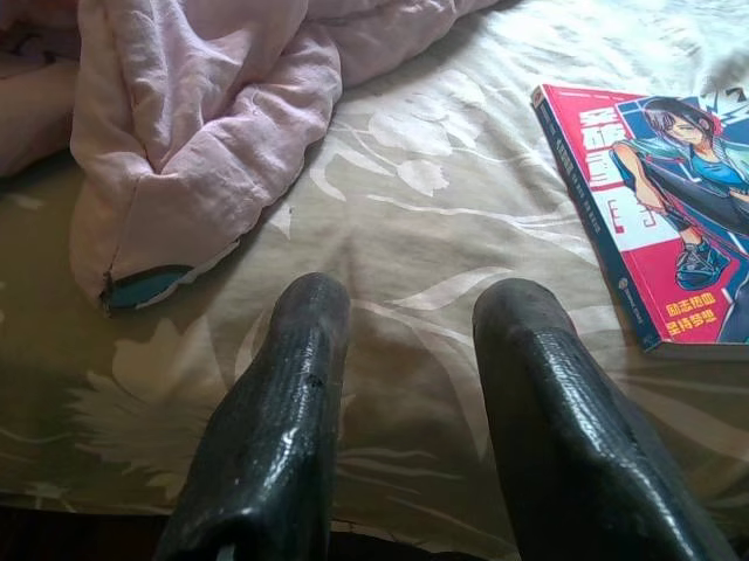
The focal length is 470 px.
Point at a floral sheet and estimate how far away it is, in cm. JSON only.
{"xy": [409, 210], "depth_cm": 24.3}
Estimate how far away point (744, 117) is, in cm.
31.3
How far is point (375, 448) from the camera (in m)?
0.225
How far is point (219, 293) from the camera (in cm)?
21.3
